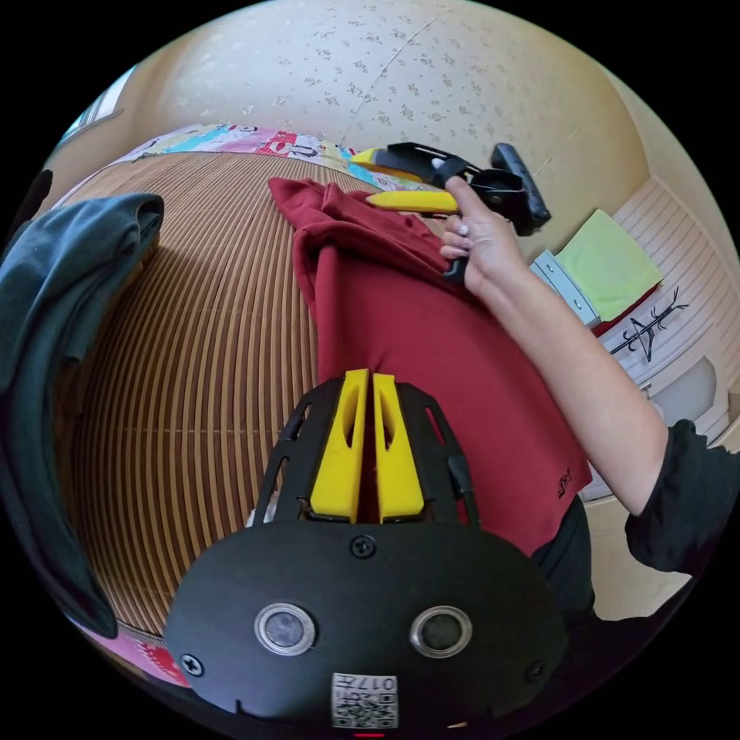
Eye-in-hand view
> Distance from camera: which is greater, the spot at pixel (200, 280) or the spot at pixel (435, 227)?
spot at pixel (435, 227)
> Need depth of the spot at pixel (190, 428) from the camera. In inches, please. A rough figure will do.
3
> Identify the one closer to the camera: the spot at pixel (536, 268) or the spot at pixel (354, 185).
spot at pixel (354, 185)
> Estimate how far from the lens the spot at pixel (265, 212) is. In inches, please. A rough figure will do.
8
